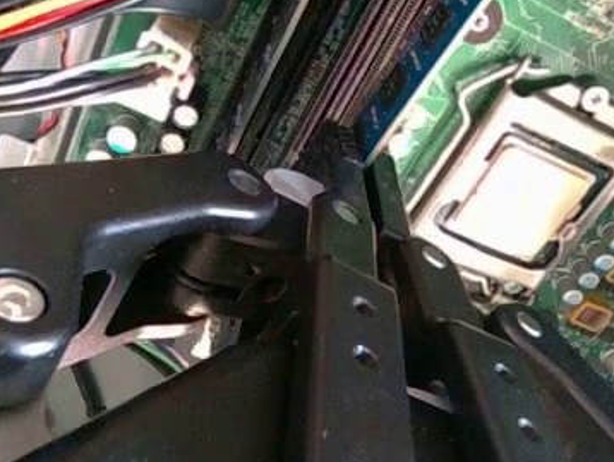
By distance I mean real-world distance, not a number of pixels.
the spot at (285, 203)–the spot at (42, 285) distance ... 5.9 cm
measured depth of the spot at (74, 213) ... 8.9 cm
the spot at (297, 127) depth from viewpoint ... 17.8 cm
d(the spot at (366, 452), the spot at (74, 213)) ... 4.8 cm
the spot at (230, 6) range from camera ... 15.3 cm
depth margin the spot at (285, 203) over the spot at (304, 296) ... 3.0 cm
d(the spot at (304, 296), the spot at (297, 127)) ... 8.8 cm
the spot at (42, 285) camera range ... 7.6 cm
